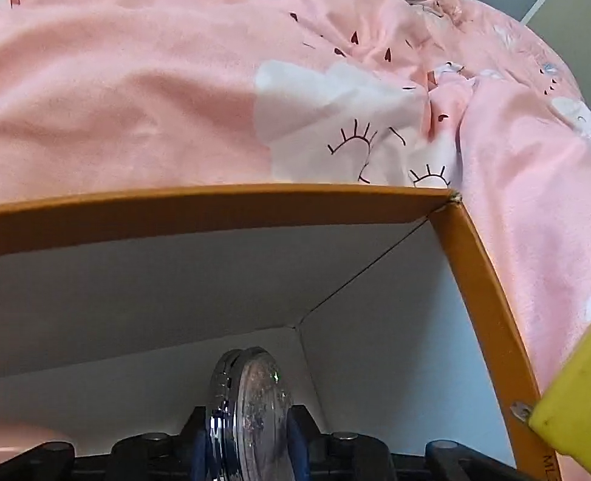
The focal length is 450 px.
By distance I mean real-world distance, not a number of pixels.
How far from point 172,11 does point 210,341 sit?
20.6cm

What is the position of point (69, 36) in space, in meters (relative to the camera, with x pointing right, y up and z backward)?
(-0.121, 0.119, -0.211)

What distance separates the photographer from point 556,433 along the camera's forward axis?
0.283ft

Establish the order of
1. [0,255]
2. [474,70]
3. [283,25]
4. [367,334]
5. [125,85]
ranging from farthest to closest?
[474,70]
[283,25]
[125,85]
[367,334]
[0,255]

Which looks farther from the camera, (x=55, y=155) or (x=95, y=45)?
(x=95, y=45)

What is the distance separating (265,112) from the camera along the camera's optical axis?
0.245m

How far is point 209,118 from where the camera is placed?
0.228 metres

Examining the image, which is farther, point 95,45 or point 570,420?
point 95,45

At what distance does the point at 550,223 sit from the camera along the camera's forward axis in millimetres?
272

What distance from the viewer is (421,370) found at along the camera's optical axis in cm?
14.8

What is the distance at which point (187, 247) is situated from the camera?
108mm

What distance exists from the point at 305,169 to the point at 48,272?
19.0cm

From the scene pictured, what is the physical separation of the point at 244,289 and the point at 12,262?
80mm

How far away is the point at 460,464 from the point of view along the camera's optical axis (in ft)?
0.272

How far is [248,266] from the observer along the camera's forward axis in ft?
0.434

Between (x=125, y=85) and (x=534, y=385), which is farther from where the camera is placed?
(x=125, y=85)

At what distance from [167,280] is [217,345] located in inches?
3.12

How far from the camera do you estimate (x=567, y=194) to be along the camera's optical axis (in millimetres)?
281

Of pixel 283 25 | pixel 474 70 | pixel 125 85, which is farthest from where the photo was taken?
pixel 474 70

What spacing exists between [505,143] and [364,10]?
25.2cm

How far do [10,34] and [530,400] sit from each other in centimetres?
28.8

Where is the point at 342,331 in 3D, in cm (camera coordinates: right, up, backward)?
(2.0, -3.8, -18.6)

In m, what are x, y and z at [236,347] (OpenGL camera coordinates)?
(-0.026, -0.047, -0.194)
